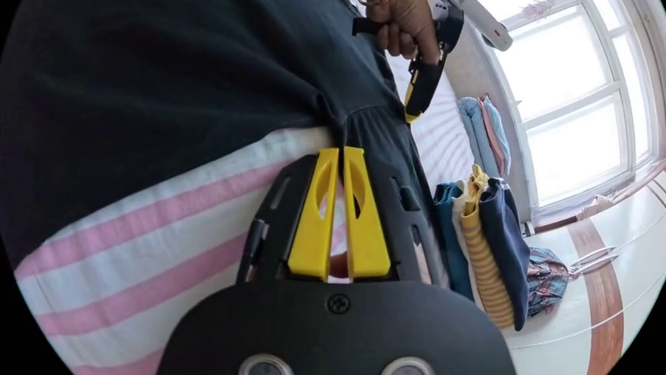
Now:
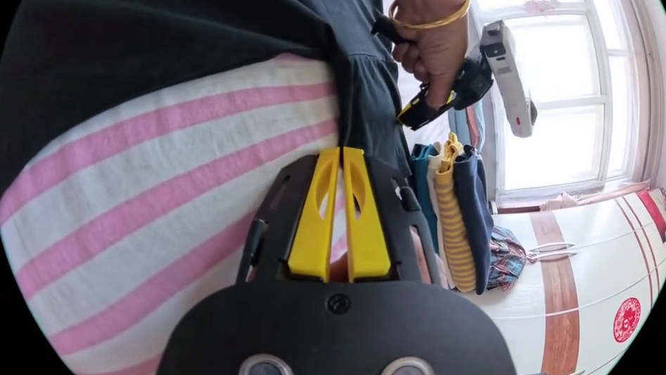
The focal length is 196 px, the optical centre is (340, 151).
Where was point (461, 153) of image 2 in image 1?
[486, 188]
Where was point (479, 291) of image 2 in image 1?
[518, 327]
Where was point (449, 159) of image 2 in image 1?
[473, 198]
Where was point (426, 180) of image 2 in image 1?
[452, 223]
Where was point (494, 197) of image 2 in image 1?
[529, 217]
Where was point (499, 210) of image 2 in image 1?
[536, 229]
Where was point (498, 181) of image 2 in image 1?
[532, 199]
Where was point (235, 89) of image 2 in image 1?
[231, 175]
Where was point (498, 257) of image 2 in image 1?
[540, 281]
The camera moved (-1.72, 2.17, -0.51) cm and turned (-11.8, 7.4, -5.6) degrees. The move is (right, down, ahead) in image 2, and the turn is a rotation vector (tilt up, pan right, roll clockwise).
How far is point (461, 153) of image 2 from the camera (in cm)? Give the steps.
Same point in image 1: (486, 188)
Lens distortion: too large to triangulate
Estimated depth ≈ 32.1 cm
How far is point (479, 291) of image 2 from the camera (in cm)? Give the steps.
Same point in image 1: (518, 327)
Lens distortion: too large to triangulate
Estimated depth ≈ 28.5 cm
